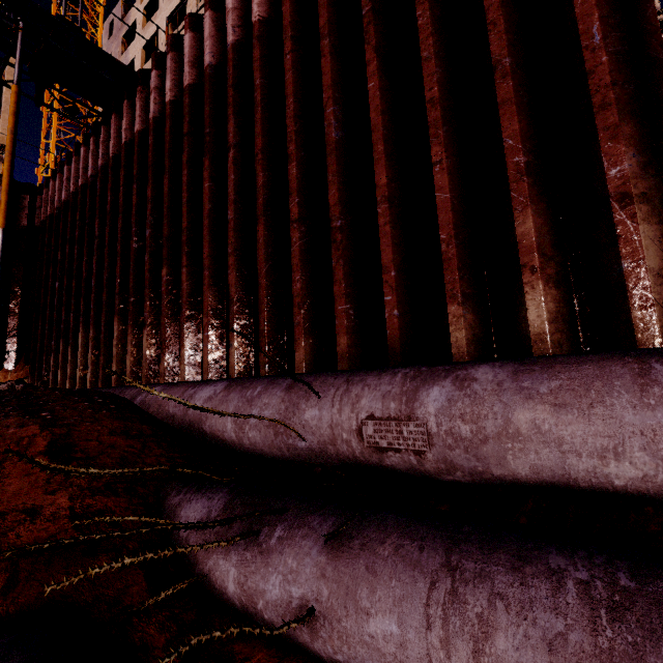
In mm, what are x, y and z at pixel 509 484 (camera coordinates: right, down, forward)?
(871, 749, 1625)

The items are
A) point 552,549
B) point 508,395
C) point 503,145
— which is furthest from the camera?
point 503,145

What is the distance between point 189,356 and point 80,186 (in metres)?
5.70

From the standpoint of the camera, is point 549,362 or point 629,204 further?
point 629,204

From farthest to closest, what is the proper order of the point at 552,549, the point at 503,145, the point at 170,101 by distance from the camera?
the point at 170,101 → the point at 503,145 → the point at 552,549

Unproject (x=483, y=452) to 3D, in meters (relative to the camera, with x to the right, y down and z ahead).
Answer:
(0.73, 0.58, 1.59)

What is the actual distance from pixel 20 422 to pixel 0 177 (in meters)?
9.32

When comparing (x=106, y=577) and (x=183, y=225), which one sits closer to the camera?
(x=106, y=577)

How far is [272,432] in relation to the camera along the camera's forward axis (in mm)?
2369

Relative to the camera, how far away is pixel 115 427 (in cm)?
293

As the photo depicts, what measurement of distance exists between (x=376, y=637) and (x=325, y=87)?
13.7ft

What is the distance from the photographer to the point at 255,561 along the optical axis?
1579 millimetres

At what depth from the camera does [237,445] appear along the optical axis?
8.71 ft

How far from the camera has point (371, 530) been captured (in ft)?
4.66

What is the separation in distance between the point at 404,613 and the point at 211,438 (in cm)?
208

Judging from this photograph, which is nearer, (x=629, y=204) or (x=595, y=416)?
(x=595, y=416)

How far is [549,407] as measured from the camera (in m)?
1.46

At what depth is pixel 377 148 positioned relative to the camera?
9.60ft

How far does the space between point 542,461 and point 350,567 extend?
0.94 metres

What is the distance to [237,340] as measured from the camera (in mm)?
3805

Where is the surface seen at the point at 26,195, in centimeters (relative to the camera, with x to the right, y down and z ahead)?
(-820, -366, 891)

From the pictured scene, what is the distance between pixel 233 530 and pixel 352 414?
0.88 m

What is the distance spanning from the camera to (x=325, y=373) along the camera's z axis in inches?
95.3
